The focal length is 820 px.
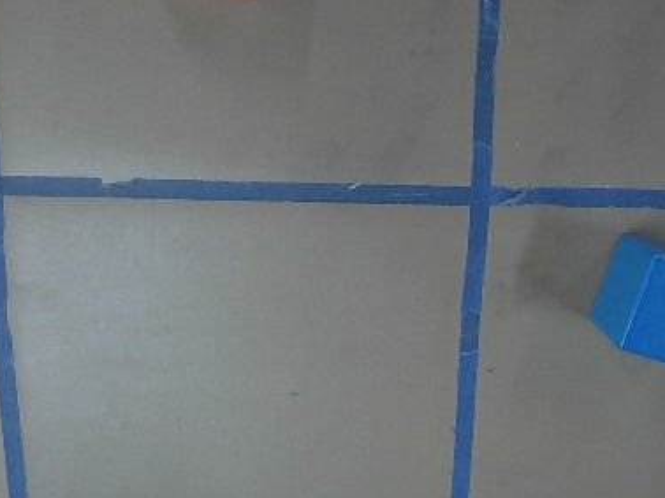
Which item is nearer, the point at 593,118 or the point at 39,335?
the point at 593,118

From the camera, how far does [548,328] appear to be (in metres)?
0.429

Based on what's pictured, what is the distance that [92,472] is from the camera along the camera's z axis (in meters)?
0.452

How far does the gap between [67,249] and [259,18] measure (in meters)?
0.151

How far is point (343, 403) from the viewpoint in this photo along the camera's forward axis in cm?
44.1

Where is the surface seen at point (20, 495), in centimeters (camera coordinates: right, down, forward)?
(-17.4, 13.7, 45.6)

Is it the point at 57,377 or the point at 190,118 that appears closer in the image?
the point at 190,118

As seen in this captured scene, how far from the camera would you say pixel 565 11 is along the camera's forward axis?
39.7 cm

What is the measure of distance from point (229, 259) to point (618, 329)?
0.647 feet

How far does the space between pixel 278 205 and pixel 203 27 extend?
0.301 feet

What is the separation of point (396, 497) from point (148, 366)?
0.507ft

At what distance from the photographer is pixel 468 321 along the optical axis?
0.429m

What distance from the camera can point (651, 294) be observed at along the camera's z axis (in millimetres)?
371

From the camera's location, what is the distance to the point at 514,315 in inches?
16.86

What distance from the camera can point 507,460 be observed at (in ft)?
1.460

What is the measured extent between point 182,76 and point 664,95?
237 mm

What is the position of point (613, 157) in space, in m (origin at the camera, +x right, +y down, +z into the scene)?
(0.141, -0.046, 0.410)

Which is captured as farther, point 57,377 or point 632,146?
point 57,377

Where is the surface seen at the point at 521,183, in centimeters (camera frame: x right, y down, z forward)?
(9.6, -3.3, 41.4)

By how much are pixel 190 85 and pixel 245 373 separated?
0.151 m

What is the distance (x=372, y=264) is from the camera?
424mm
